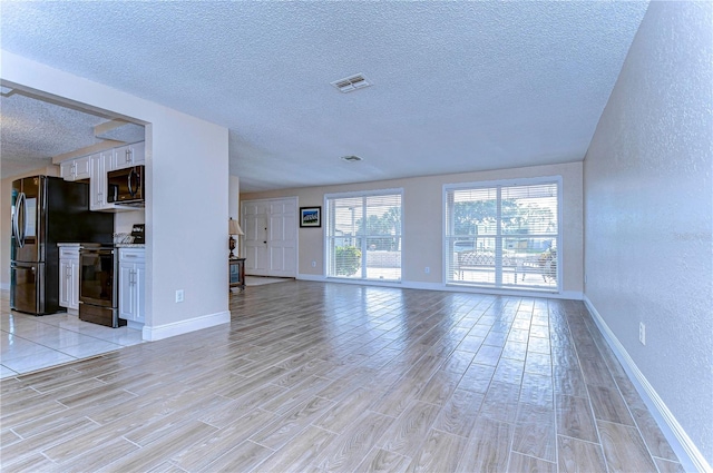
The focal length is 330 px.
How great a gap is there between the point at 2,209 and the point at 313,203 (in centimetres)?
608

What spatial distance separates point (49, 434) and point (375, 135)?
3.74 m

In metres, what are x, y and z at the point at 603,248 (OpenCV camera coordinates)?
(2.47, 0.12, 3.36)

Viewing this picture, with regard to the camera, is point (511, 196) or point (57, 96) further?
point (511, 196)

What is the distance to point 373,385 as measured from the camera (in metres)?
2.19

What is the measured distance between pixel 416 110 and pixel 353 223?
14.9ft

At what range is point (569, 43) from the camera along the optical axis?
2164mm

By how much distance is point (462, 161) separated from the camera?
5445mm

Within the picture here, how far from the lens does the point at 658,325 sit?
1.75m

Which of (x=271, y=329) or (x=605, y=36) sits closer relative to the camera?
(x=605, y=36)

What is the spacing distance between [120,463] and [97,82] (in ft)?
9.23

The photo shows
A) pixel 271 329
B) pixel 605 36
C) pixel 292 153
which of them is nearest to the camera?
pixel 605 36

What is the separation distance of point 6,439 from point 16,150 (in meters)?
4.76

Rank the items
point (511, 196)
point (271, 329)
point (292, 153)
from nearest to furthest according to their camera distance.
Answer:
point (271, 329), point (292, 153), point (511, 196)

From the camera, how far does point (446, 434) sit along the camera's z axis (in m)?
1.63

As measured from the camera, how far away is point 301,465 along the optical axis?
1.39 metres

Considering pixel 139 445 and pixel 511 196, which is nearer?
pixel 139 445

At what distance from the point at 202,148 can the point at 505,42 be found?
3.02m

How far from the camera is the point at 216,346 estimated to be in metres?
2.97

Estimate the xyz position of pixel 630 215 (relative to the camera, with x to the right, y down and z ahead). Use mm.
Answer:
(1873, -145, 2293)

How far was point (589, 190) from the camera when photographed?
14.6ft

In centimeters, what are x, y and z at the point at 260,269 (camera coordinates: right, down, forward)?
(-256, 89, 890)

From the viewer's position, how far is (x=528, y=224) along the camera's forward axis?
5863 mm
